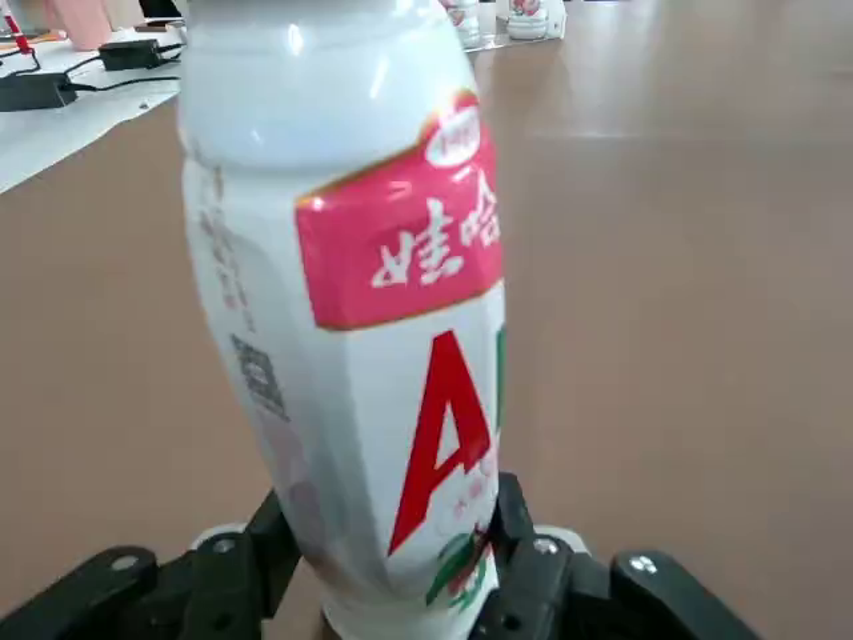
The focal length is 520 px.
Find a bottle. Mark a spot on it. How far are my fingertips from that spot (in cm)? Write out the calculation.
Where the fingertips would meet: at (401, 495), depth ≈ 15.6 cm
Bottle: at (341, 203), depth ≈ 6.3 cm
Forward = object depth - fingertip depth = 6.3 - 15.6 = -9.3 cm
Right of the fingertips ≈ -0.2 cm
Down from the fingertips ≈ -6.6 cm
Total distance = sqrt(forward^2 + right^2 + down^2) = sqrt((-9.3)^2 + (-0.2)^2 + (-6.6)^2) = 11.4 cm
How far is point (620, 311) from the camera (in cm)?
28.9
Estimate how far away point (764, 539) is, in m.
0.186
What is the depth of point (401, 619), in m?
0.126
